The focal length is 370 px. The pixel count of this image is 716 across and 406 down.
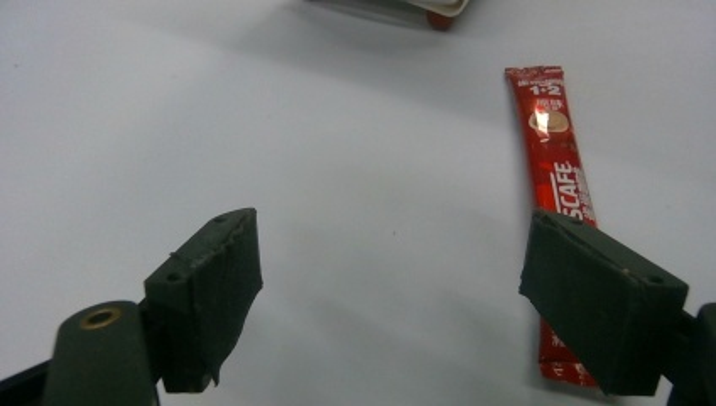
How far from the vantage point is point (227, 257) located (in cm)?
7.5

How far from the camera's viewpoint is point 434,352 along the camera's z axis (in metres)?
0.115

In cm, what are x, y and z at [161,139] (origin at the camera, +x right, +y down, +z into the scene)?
(-9.3, -3.1, 17.4)

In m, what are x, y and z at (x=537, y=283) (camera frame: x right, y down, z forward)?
(0.043, 0.019, 0.086)

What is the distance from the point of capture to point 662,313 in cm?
6.2

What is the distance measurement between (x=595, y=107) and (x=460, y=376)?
0.145m

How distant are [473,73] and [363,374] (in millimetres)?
158

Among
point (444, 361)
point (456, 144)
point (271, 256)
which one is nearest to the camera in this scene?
point (444, 361)

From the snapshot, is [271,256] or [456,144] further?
[456,144]

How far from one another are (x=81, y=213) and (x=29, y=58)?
5.52 inches

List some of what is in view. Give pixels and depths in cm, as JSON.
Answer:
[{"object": "red coffee stick sachet", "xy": [559, 178], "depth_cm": 13.4}]

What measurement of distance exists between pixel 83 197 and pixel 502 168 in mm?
180

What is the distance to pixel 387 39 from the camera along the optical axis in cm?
21.5

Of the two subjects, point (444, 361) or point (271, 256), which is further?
point (271, 256)

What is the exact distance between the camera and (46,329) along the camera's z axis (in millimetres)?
124

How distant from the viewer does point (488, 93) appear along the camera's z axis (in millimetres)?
183

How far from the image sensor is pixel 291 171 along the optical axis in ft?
0.523

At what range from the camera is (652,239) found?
0.135 metres
